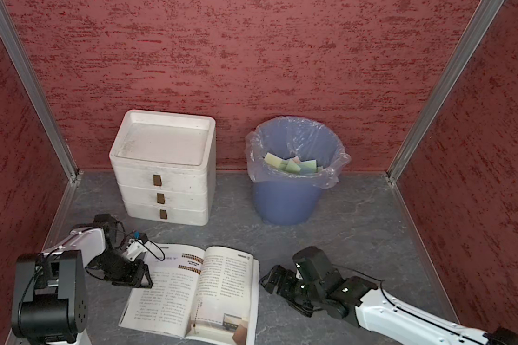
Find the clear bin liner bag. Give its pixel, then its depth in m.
(280, 137), 1.006 m
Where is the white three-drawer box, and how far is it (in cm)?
(164, 165), 90.7 cm
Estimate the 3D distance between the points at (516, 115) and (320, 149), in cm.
44.2
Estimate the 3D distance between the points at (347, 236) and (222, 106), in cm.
56.8
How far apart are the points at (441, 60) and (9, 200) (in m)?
1.250
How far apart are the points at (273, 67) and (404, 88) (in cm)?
40.6
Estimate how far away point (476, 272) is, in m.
0.875
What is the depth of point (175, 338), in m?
0.853
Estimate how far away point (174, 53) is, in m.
0.922
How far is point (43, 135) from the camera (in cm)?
109.4
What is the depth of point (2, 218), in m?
0.870
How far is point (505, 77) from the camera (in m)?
0.792
